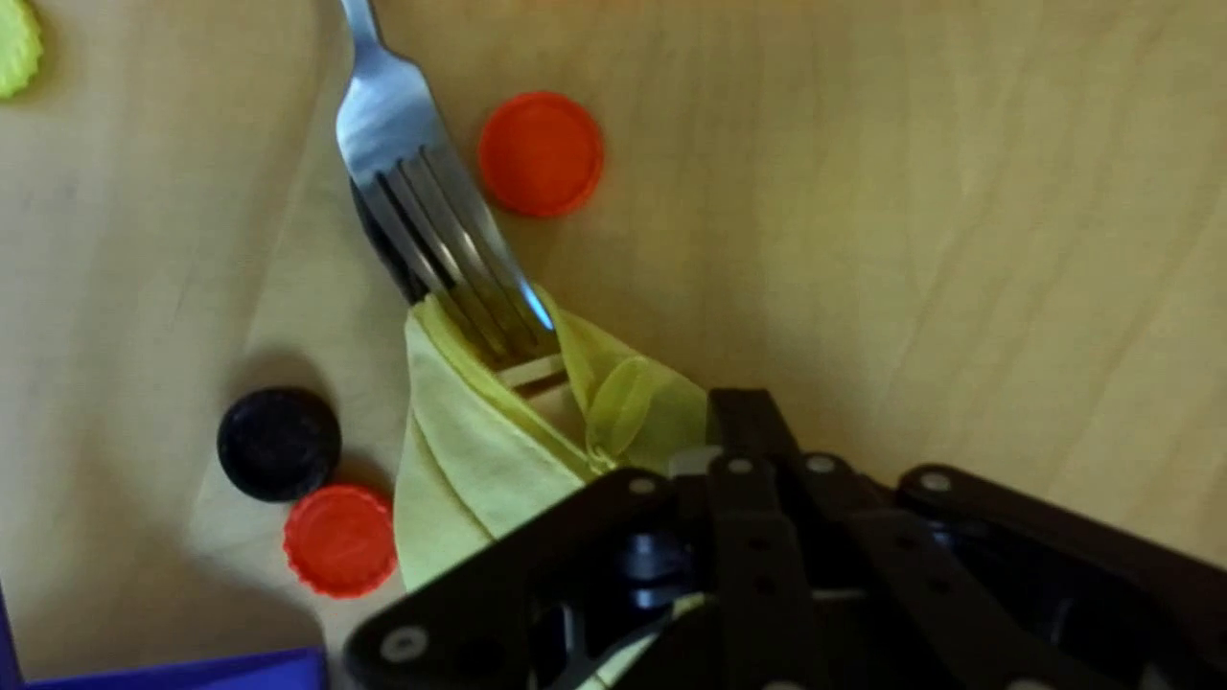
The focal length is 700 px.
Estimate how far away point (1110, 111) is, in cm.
17.4
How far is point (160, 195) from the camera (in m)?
0.192
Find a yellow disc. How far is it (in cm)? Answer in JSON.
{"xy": [14, 56], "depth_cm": 18.6}
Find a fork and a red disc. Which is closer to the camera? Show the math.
Fork: pixel (410, 175), depth ≈ 16.1 cm
Red disc: pixel (338, 525), depth ≈ 19.2 cm
Compare the depths: 16.1 < 19.2
Closer: fork
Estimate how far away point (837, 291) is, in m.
0.182
